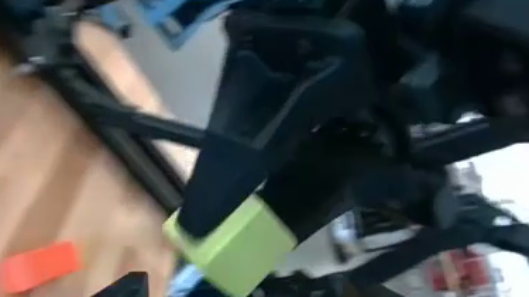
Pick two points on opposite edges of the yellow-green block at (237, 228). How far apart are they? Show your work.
True span ≈ 3.5 cm
Opposite edges: (198, 267), (263, 203)
Apparent span = √((263 - 198)² + (267 - 203)²) = 91 px
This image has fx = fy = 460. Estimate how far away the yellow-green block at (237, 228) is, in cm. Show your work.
Distance from the camera = focal length × true span / apparent span = 460 × 3.5 / 91 = 17.7 cm
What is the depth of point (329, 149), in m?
0.20
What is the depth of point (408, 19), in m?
0.17
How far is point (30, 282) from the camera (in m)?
0.39
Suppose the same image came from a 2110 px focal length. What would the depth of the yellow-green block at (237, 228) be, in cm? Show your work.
Distance from the camera = focal length × true span / apparent span = 2110 × 3.5 / 91 = 81.2 cm
